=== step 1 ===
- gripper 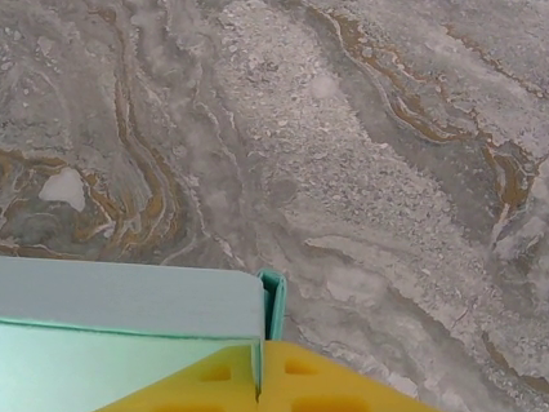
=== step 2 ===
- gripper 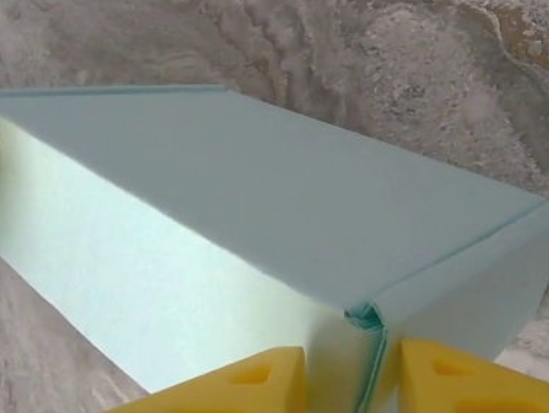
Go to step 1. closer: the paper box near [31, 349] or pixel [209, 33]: paper box near [31, 349]
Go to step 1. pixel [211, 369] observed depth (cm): 8.3
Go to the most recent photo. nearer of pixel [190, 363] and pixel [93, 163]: pixel [190, 363]
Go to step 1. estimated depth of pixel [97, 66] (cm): 23.6
